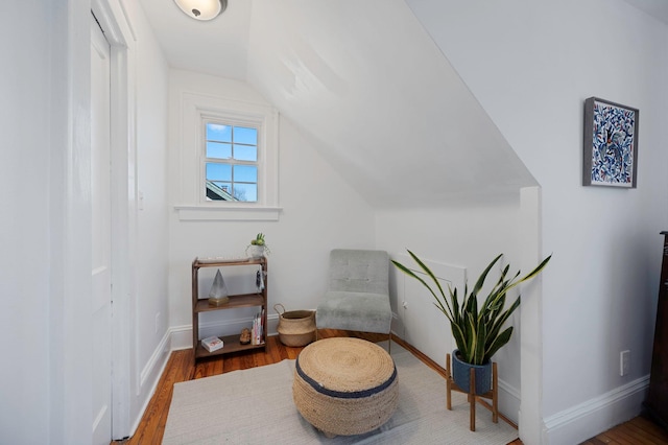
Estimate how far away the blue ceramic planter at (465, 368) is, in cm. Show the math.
Edges: (452, 351), (488, 392)
Actual span ~ 28.9 cm
Span in pixels = sqrt((488 - 452)**2 + (392 - 351)**2) = 55 px
Focal length ~ 250 px
Depth = focal length * actual span / span in pixels = 250 * 28.9 / 55 = 131.4 cm
